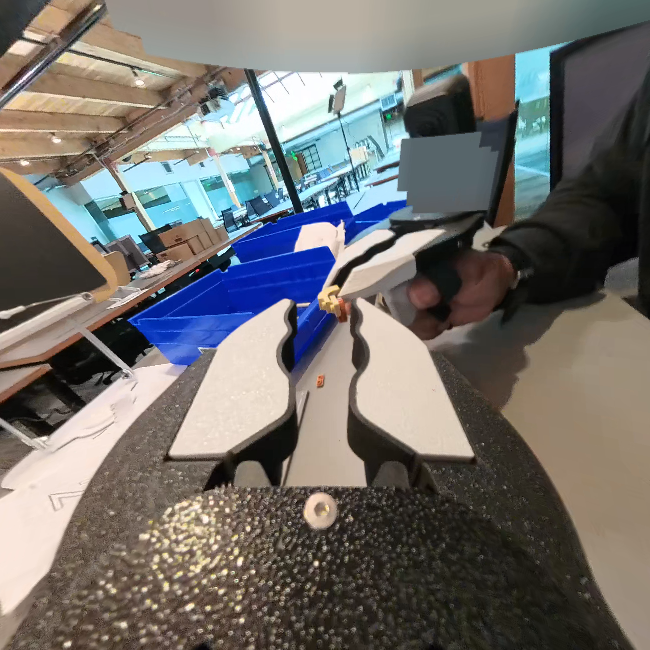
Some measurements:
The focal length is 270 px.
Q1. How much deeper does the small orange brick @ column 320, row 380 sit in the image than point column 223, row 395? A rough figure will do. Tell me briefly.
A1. Around 10 inches deeper.

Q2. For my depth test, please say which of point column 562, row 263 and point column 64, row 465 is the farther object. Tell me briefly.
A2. Point column 64, row 465, by depth.

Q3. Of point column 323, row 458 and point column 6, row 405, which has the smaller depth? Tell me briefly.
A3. Point column 323, row 458, it seems.

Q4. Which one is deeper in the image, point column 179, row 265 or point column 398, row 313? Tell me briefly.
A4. Farther: point column 179, row 265

